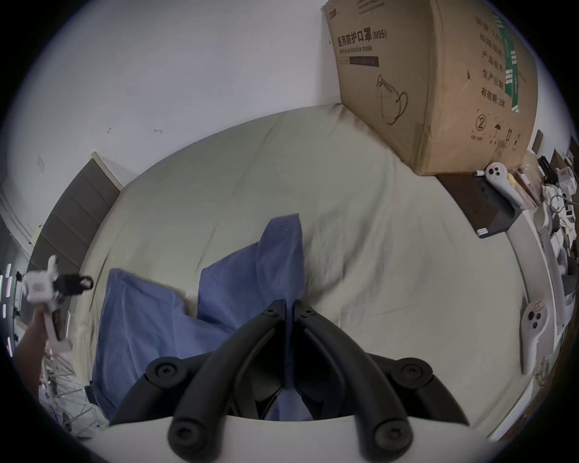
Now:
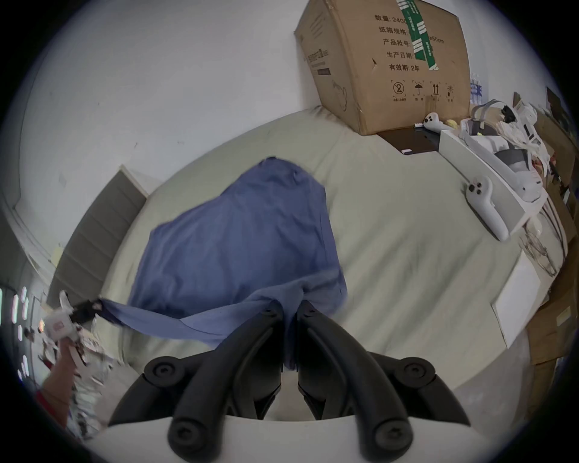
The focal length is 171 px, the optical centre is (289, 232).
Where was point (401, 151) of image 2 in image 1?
[476, 229]
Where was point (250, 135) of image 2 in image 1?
[243, 131]
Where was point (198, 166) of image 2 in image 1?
[172, 166]
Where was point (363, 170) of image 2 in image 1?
[434, 268]
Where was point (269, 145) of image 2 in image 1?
[268, 156]
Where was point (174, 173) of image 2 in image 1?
[150, 166]
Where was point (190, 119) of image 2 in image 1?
[171, 102]
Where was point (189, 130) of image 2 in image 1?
[169, 115]
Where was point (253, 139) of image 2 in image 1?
[247, 139]
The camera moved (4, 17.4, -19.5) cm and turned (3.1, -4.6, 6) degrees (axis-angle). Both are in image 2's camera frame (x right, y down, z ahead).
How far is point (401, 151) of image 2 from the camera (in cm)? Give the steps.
In image 1: (476, 229)
Lens distortion: too large to triangulate
Estimated depth ≈ 34.6 cm
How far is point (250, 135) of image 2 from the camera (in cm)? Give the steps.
In image 1: (243, 131)
Lens distortion: too large to triangulate
Estimated depth ≈ 82.2 cm
